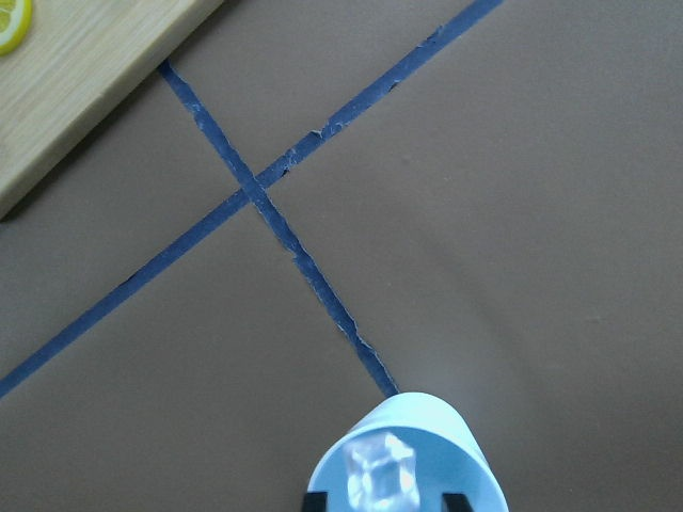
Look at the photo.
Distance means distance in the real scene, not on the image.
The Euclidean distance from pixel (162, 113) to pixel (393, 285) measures 17 centimeters.
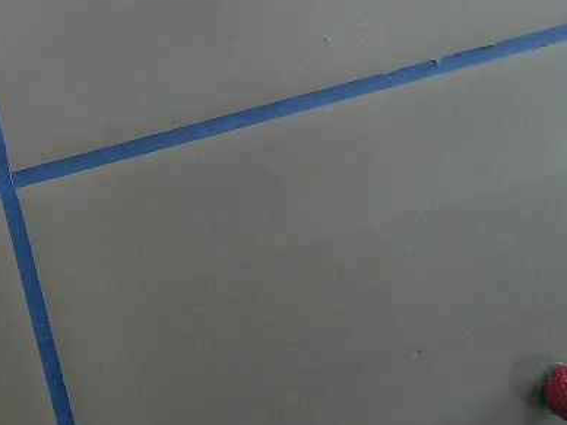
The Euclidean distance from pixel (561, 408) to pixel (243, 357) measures 18 centimeters.
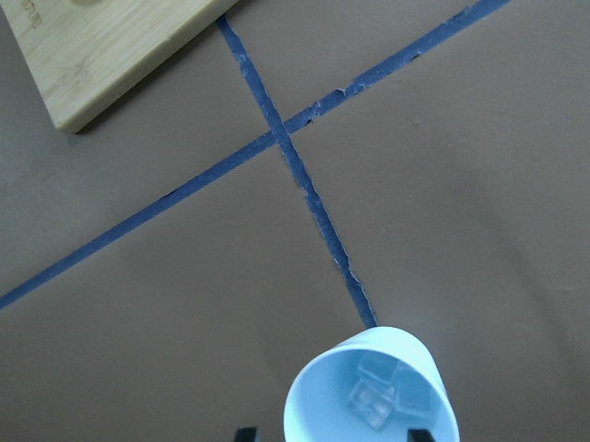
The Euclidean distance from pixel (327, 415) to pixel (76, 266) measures 24 centimeters.
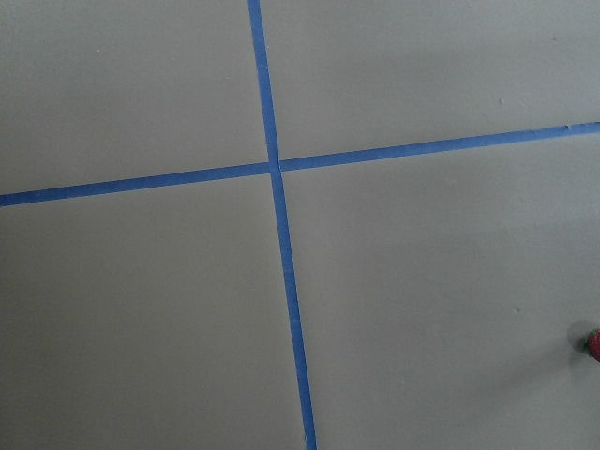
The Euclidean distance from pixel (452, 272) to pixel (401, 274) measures 5 centimeters.
